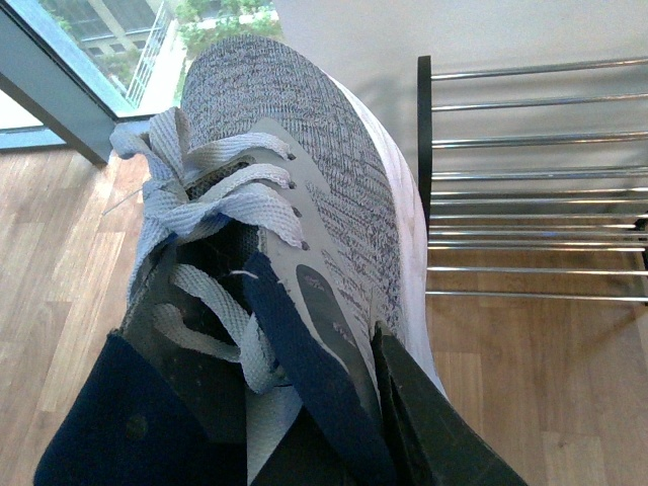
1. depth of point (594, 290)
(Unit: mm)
833 mm
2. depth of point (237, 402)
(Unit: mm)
81 mm
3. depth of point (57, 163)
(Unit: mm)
1326 mm
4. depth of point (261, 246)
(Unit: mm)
72 mm
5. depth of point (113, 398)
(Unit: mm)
67 mm
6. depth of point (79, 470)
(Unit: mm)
64 mm
